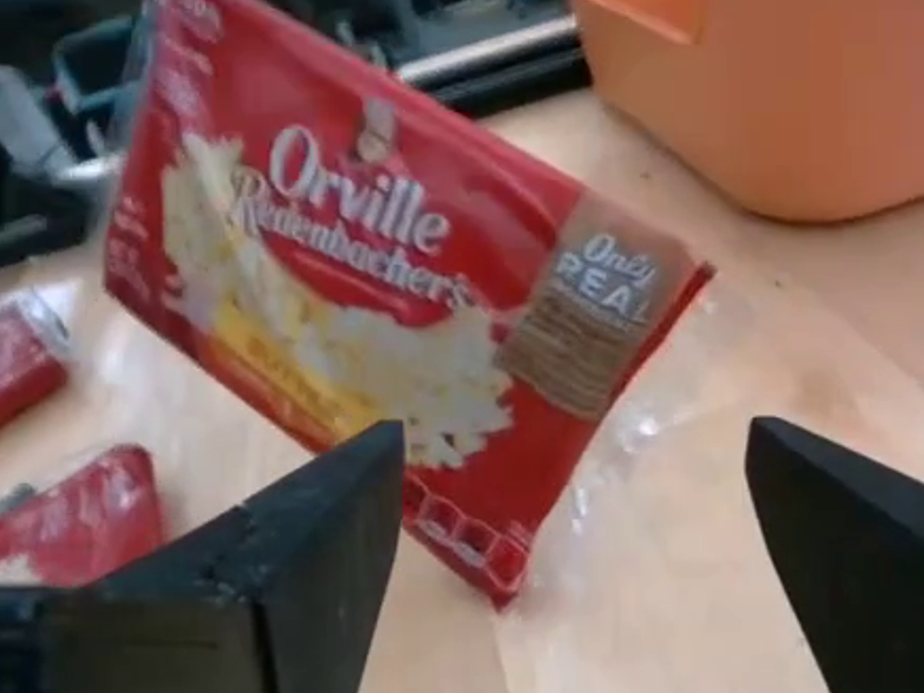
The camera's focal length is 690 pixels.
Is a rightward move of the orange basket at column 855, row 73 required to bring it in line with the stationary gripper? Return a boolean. False
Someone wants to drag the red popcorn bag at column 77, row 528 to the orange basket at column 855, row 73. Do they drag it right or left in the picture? Right.
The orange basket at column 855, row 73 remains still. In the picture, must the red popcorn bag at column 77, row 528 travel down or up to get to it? Up.
